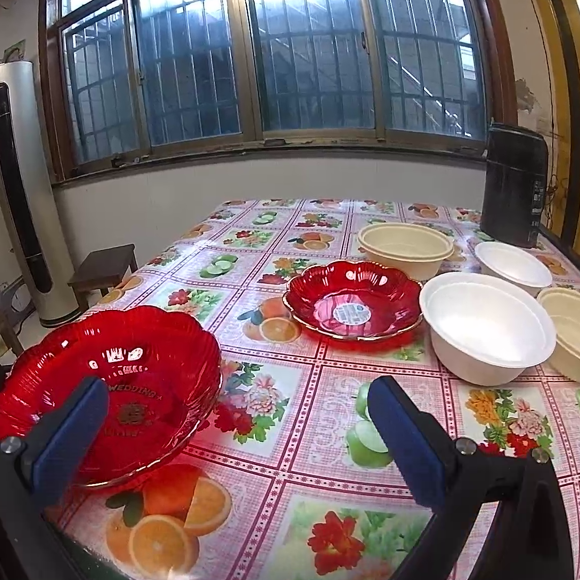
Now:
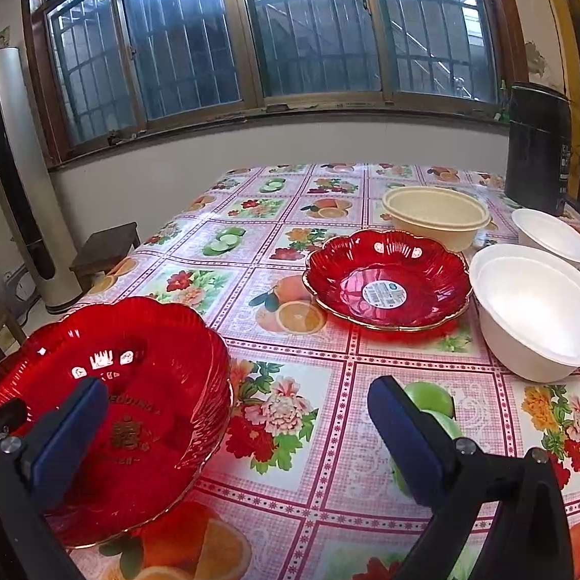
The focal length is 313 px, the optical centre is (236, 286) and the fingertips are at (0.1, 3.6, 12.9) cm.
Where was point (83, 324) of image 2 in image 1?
[98, 325]
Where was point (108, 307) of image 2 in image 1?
[121, 313]
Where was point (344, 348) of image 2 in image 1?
[313, 354]
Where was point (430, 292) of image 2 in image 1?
[391, 313]
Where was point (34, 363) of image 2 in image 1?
[55, 355]
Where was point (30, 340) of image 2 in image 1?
[51, 336]
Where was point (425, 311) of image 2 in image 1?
[385, 327]
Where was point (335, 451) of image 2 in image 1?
[301, 429]
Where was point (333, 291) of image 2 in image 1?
[307, 309]
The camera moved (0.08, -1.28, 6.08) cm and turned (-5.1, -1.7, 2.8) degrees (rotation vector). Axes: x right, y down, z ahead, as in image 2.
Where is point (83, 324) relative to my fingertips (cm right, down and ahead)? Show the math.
Match in image 1: (98, 325)
Lens distortion: too large to triangulate
Depth ≈ 23.9 cm
Right of the camera ≈ -12.9 cm
Down from the camera ≈ 3.2 cm
From the fingertips = (right, down, depth) − fingertips = (-12.9, 3.2, 23.9) − (0.1, 3.6, 12.9) = (-13.0, -0.4, 11.0) cm
Between the fingers? no
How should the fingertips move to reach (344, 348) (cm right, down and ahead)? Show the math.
Match in image 1: (313, 354)
Lens distortion: small
With the camera's turn undone = (313, 354) rotated by (5.1, 1.7, -2.8) degrees = (324, 322)
Disparity in y = 322 − 348 = -26 px
Pixels from centre = 322 − 286 = 36 px
Depth = (focal length × move down − pixels from centre × move ahead) / disparity = (313 × (-1.28) − 36 × 6.08) / (-26) = (-400.64 − 218.88) / (-26) = -619.52 / (-26) = 23.8 cm
Right of the camera ≈ 8.6 cm
Down from the camera ≈ 5.0 cm
From the fingertips = (right, down, depth) − fingertips = (8.6, 5.0, 23.8) − (0.1, 3.6, 12.9) = (8.5, 1.4, 10.9) cm
Between the fingers? no
